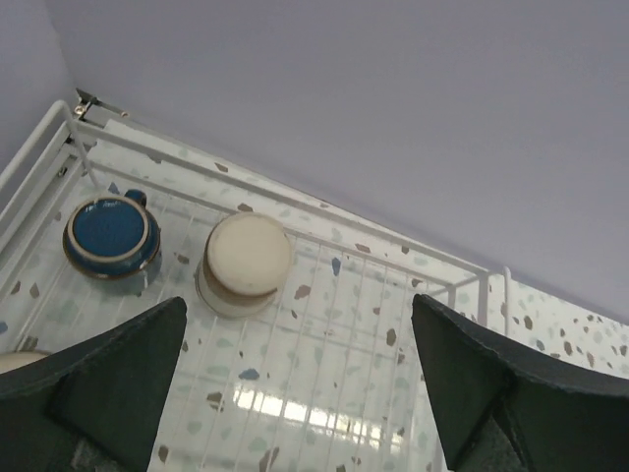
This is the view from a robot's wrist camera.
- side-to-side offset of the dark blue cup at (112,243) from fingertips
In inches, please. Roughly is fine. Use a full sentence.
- Compared with the fingertips, the dark blue cup at (112,243) sits off to the side by 5 inches left.
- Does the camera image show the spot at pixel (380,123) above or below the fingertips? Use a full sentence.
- The spot at pixel (380,123) appears above the fingertips in the camera image.
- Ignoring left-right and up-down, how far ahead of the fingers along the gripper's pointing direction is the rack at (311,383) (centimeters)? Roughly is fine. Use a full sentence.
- The forward offset of the rack at (311,383) from the gripper's fingertips along the tool axis is 7 centimeters.
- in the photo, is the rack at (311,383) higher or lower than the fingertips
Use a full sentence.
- The rack at (311,383) is lower in the photo.
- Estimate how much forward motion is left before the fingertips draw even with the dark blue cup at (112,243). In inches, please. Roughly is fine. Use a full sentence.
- The remaining forward travel before the fingers are even with the dark blue cup at (112,243) is 4 inches.
